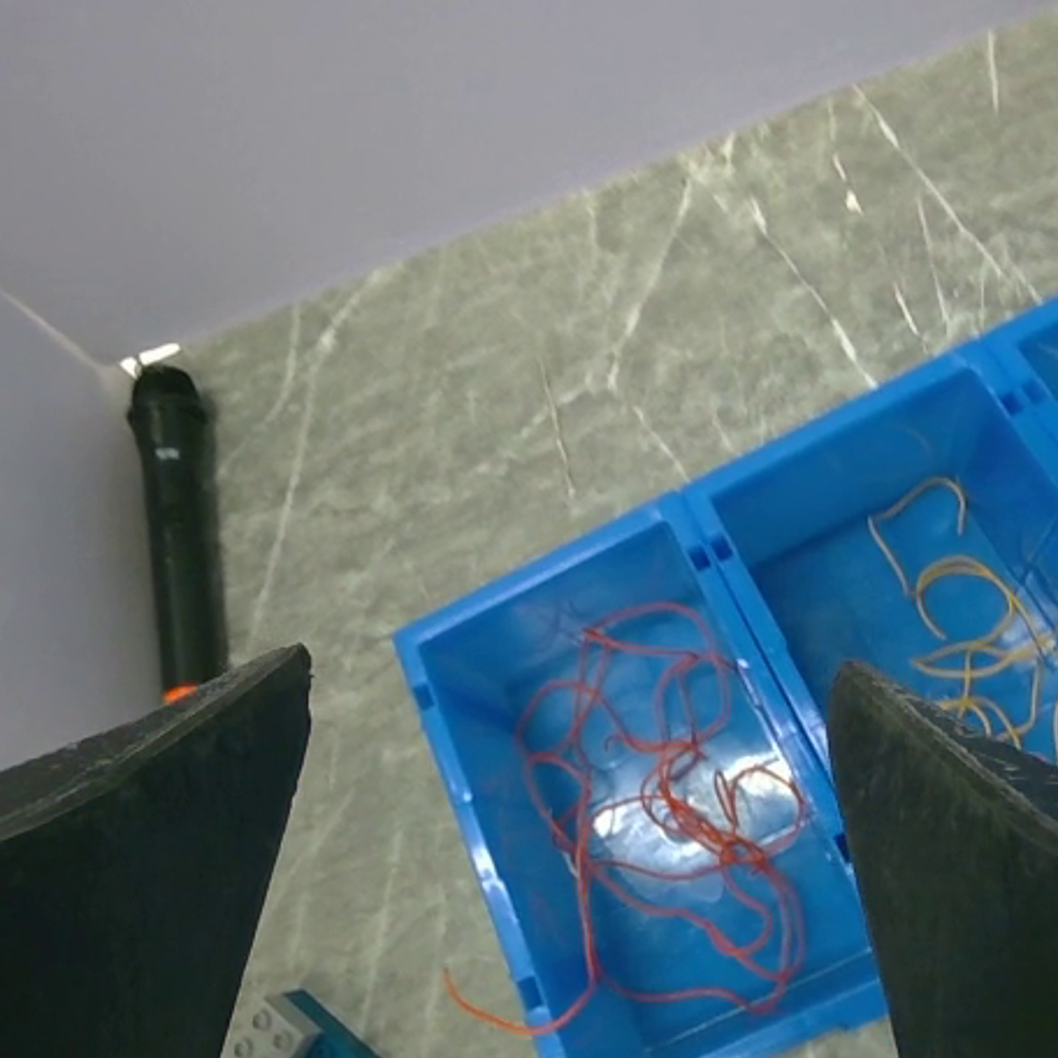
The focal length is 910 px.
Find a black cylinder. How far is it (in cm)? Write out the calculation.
Position in the image: (170, 416)
Edges: (150, 534), (214, 525)
Apparent span = √((214 - 150)² + (534 - 525)²) = 65 px
True span ≈ 4.0 cm
Distance = focal length · true span / apparent span = 910 · 4.0 / 65 = 56.0 cm
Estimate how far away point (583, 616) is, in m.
0.473
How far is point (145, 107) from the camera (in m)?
0.516
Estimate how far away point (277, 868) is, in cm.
52.9
